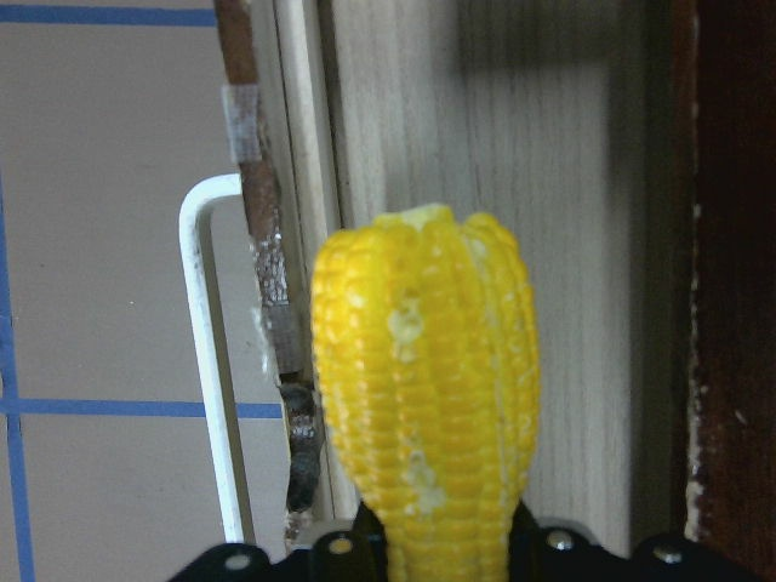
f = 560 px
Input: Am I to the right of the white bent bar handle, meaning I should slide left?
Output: Yes.
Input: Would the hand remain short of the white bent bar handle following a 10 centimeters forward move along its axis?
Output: No.
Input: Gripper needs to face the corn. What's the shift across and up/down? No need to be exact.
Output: Just 1 centimeter to the left and 5 centimeters up.
